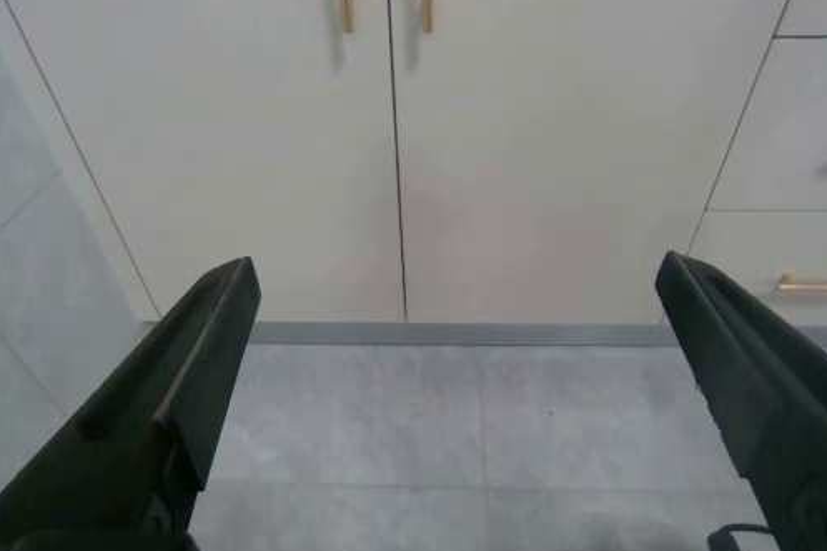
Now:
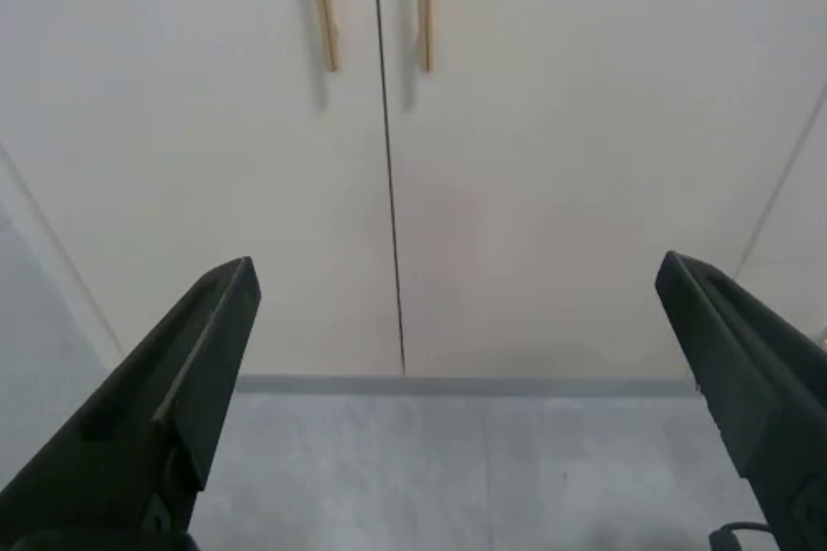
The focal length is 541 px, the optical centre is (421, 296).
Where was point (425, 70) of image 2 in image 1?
[427, 31]
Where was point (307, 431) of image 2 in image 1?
[316, 377]
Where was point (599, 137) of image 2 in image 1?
[576, 93]
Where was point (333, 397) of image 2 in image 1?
[340, 347]
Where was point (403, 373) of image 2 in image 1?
[405, 320]
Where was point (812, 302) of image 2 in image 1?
[770, 249]
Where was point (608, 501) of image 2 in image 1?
[590, 434]
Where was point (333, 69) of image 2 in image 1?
[349, 30]
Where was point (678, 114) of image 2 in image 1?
[642, 72]
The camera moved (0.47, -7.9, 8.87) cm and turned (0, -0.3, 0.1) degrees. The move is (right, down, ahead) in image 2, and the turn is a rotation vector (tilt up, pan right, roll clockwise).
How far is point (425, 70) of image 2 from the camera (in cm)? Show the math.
Match in image 1: (427, 31)
Lens distortion: small
Corrected for the turn = (427, 31) rotated by (0, 0.3, -0.1) degrees = (429, 31)
Parallax in y = 31 - 70 = -39 px
Pixels from centre = 31 - 296 = -265 px
Depth = (focal length * move down - pixels from centre * move ahead) / parallax = (541 * (-7.9) - (-265) * 8.87) / (-39) = (-4273.9 - (-2350.55)) / (-39) = -1923.35 / (-39) = 49.3 cm
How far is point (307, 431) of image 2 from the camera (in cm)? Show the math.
Match in image 1: (316, 377)
Lens distortion: small
Corrected for the turn = (316, 377) rotated by (0, 0.3, -0.1) degrees = (319, 377)
Parallax in y = 377 - 431 = -54 px
Pixels from centre = 377 - 296 = 81 px
Depth = (focal length * move down - pixels from centre * move ahead) / parallax = (541 * (-7.9) - 81 * 8.87) / (-54) = (-4273.9 - 718.47) / (-54) = -4992.37 / (-54) = 92.5 cm
